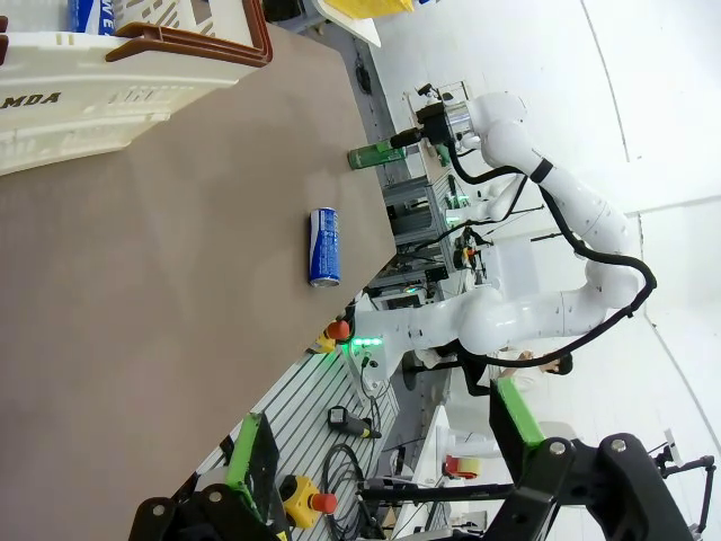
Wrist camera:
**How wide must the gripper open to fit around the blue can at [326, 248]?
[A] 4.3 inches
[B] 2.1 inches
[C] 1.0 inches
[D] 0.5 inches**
B

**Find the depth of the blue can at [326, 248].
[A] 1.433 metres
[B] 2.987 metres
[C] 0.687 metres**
C

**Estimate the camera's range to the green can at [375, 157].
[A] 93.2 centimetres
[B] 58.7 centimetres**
A

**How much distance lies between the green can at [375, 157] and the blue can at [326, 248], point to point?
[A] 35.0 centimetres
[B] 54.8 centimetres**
A

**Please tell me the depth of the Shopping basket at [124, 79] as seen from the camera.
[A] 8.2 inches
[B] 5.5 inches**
A

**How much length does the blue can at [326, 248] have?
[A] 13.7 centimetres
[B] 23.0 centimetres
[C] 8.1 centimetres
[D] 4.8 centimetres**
A

